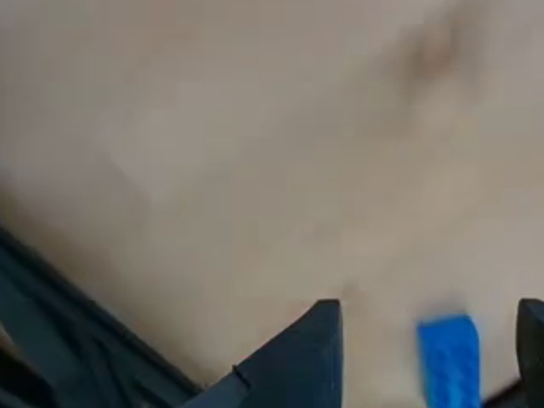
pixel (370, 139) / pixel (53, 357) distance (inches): 6.9
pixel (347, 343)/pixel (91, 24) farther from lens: pixel (347, 343)
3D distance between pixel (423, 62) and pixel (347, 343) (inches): 6.6
